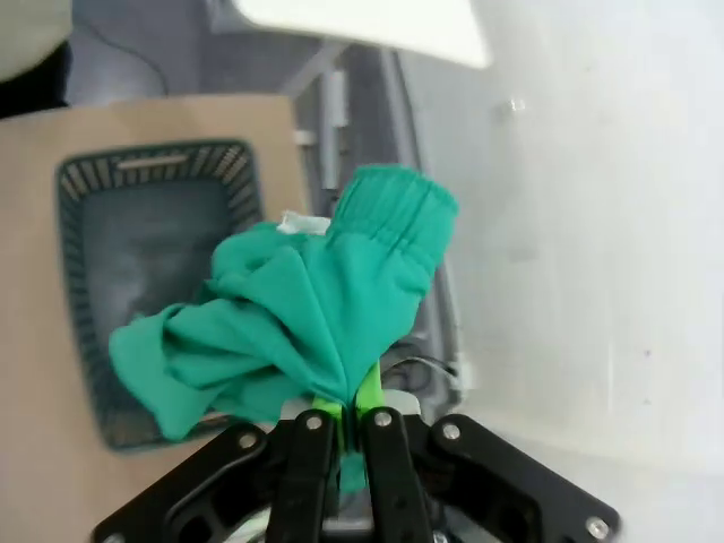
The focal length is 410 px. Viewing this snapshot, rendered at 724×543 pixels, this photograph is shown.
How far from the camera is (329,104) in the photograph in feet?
5.55

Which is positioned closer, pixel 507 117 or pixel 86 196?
pixel 86 196

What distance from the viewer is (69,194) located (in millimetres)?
384

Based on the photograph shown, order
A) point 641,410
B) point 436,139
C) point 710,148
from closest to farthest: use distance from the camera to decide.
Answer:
1. point 710,148
2. point 641,410
3. point 436,139

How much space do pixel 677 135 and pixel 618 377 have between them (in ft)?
2.40

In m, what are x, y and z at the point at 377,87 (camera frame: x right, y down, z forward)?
(0.051, -0.945, 1.882)

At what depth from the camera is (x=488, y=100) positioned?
4.610 ft

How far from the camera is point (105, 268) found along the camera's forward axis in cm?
43.8

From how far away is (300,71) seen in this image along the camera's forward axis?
1541 mm

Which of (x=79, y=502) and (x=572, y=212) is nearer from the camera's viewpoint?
(x=79, y=502)

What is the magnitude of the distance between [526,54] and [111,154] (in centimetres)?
133.7

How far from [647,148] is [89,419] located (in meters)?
1.34

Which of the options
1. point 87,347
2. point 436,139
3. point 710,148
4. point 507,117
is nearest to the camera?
point 87,347

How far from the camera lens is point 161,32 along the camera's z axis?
125.3 centimetres

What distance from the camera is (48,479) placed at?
362 mm

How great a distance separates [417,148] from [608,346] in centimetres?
120.5

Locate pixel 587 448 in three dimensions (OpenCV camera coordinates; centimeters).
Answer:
(74.5, 57.2, 116.6)

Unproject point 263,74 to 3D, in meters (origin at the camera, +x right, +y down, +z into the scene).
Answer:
(-0.411, -0.810, 1.452)

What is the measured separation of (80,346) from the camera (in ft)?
1.08

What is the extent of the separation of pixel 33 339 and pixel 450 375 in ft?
5.47

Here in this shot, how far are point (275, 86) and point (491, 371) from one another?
4.688ft

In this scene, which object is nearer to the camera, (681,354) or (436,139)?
(681,354)

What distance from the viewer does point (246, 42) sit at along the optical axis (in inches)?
55.43
